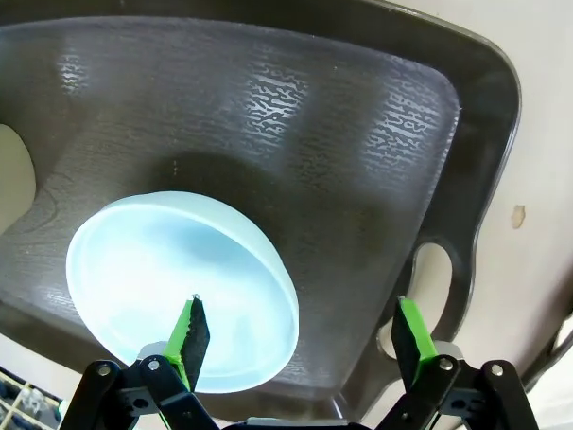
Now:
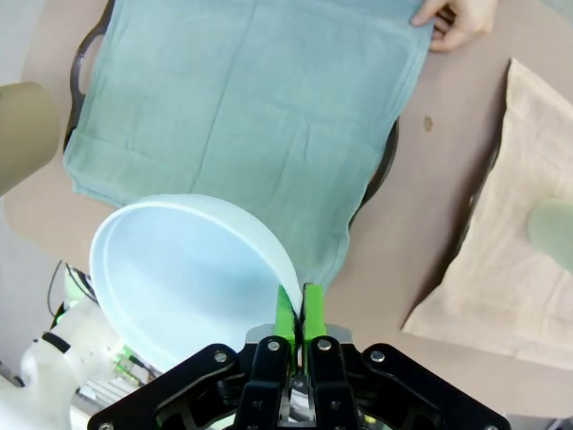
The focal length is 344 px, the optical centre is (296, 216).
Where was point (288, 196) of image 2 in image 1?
hidden
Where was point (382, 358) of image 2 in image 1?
on the gripper
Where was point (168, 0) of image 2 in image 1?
out of view
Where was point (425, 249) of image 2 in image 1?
hidden
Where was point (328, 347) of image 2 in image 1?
on the gripper
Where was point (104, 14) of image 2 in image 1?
out of view
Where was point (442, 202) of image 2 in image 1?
[522, 321]
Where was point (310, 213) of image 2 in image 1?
[315, 371]
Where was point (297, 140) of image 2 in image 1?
hidden
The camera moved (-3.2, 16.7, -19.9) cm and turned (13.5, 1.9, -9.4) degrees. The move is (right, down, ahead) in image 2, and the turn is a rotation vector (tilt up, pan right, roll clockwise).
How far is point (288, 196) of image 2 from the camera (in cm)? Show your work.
Same point in image 1: hidden, so can't triangulate
Depth ~ 39.6 cm
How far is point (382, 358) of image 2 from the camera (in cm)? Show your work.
Same point in image 1: it moves with the camera, so can't triangulate
Depth ~ 10.1 cm
